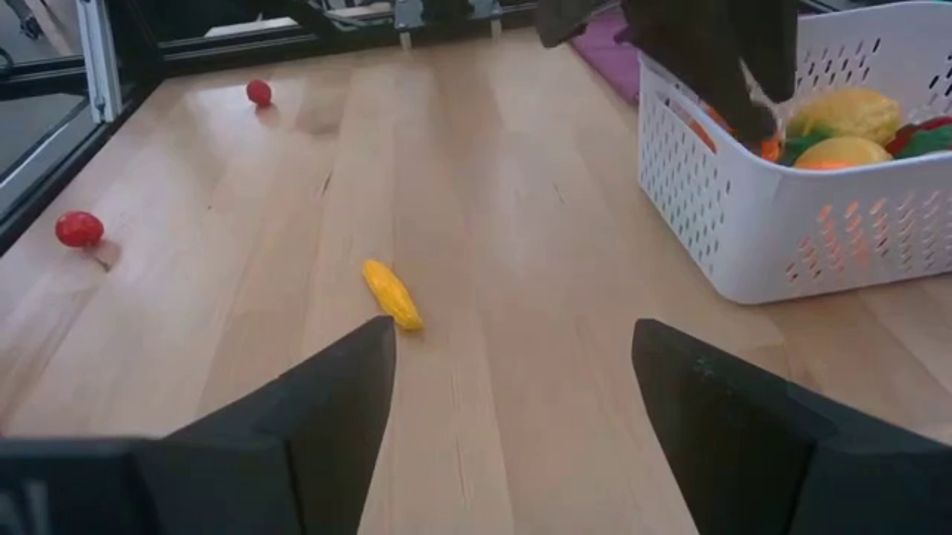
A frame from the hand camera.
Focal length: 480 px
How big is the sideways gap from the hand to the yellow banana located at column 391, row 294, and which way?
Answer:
The lateral move that lines the hand up with the yellow banana located at column 391, row 294 is 5.5 cm to the left.
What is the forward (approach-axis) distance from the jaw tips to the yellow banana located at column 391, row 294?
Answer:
Looking down the gripper's axis, the fingertips are behind the yellow banana located at column 391, row 294 by 14.0 cm.
